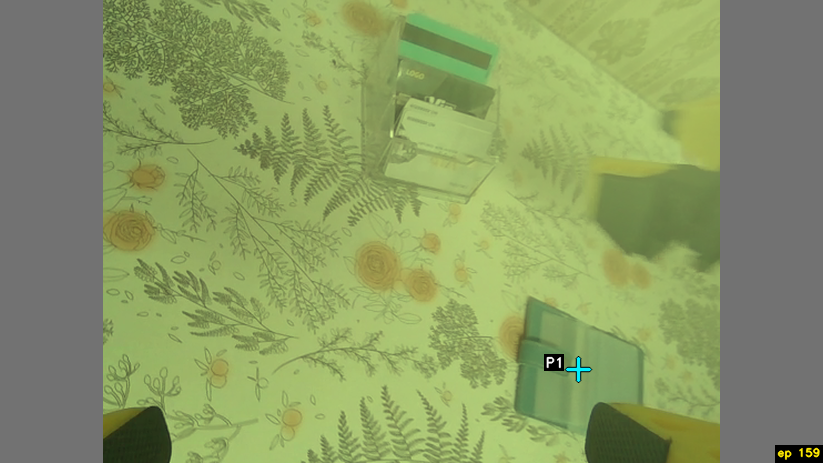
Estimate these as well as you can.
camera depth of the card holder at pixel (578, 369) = 0.40 m
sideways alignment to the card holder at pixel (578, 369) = right 0.19 m
